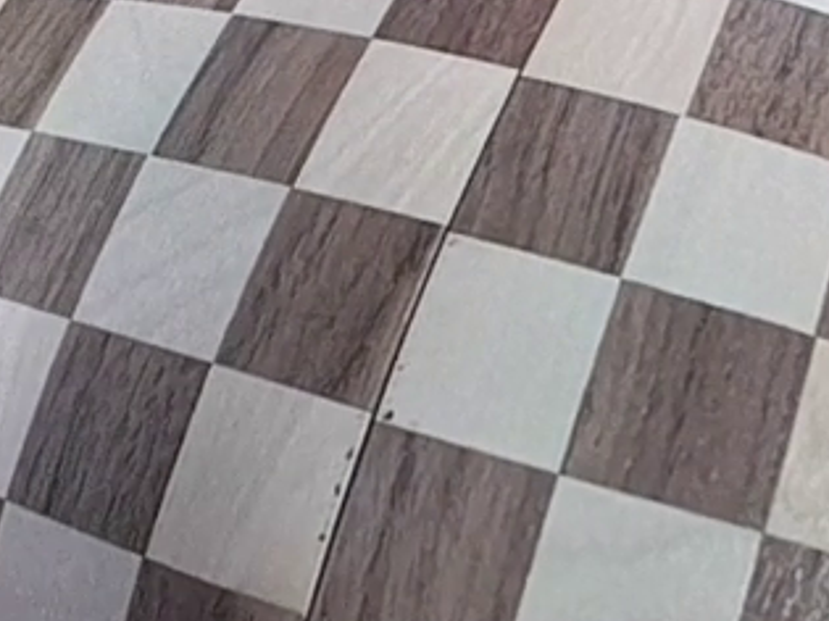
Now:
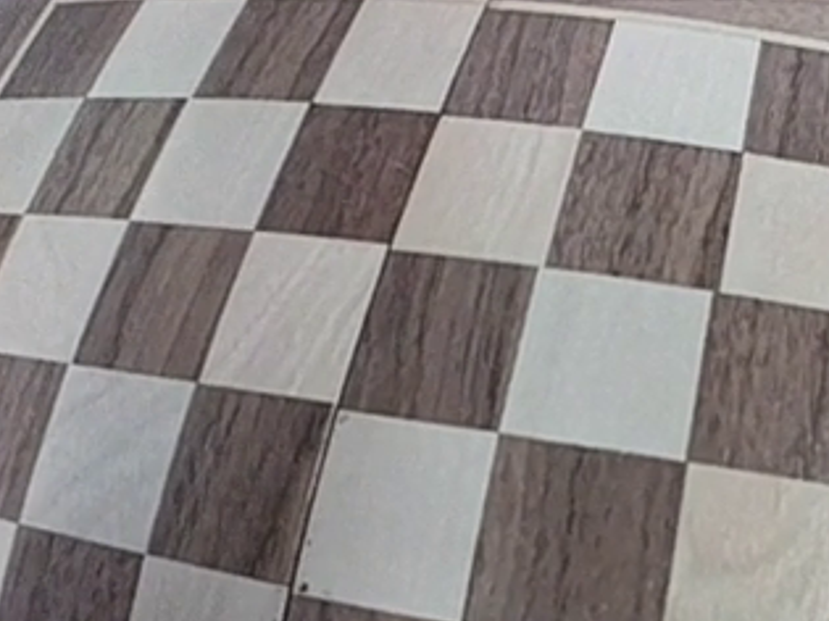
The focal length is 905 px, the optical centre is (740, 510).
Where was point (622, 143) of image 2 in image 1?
[775, 6]
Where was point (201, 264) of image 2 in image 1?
[308, 66]
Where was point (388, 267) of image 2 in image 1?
[516, 92]
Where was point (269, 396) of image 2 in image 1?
[372, 209]
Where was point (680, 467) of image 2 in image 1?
[808, 340]
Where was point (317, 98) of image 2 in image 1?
out of view
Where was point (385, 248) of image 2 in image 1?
[515, 73]
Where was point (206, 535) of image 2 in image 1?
[284, 349]
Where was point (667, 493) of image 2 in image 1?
[792, 365]
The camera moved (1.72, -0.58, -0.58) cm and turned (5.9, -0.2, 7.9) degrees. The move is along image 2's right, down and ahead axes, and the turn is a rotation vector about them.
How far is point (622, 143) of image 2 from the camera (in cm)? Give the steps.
Same point in image 1: (775, 6)
Lens distortion: too large to triangulate
Depth ≈ 15.5 cm
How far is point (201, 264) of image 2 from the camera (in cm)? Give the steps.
Same point in image 1: (308, 66)
Lens distortion: too large to triangulate
Depth ≈ 14.0 cm
